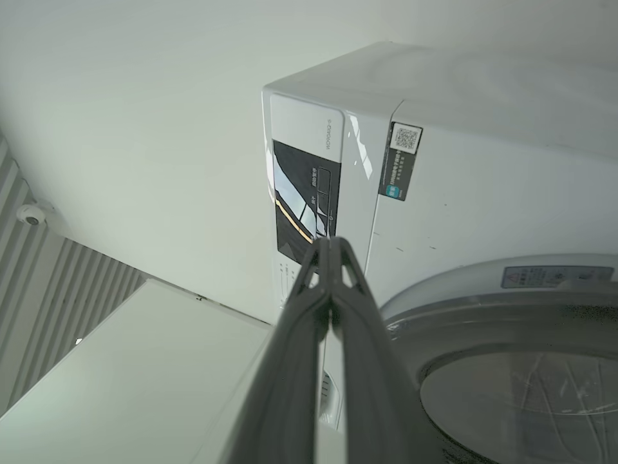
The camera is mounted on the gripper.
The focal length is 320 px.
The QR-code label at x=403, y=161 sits 10.8 in from the camera.
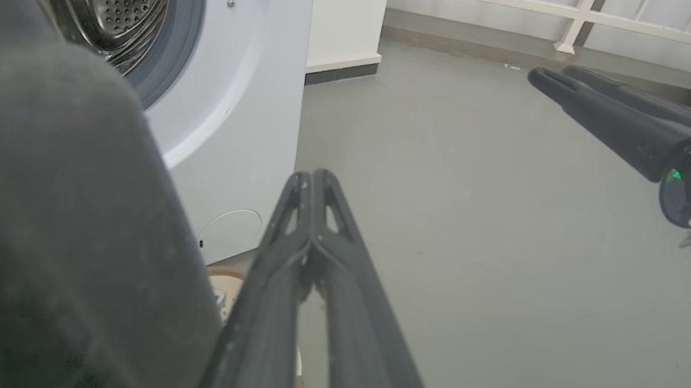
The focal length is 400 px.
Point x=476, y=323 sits 28.6 in from the camera.
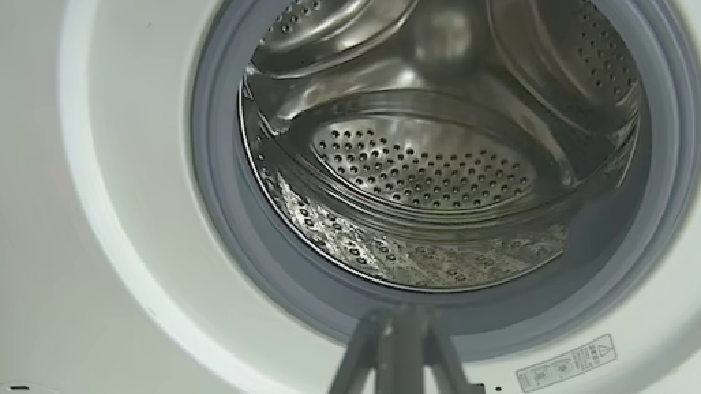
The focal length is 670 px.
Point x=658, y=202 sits 17.7 in from the camera.
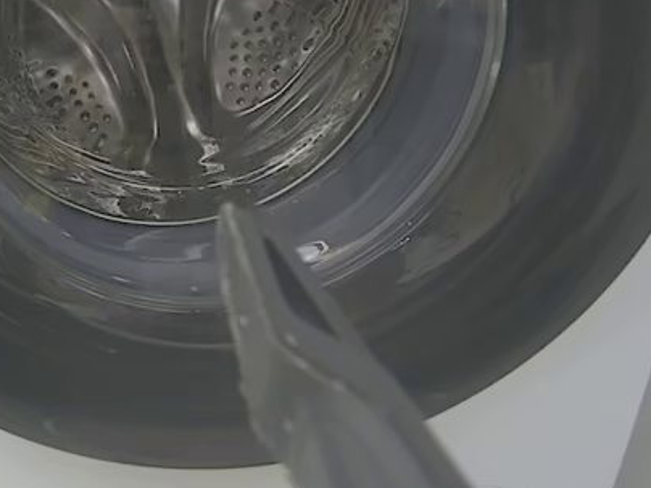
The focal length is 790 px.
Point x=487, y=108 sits 18.3 in from the camera.
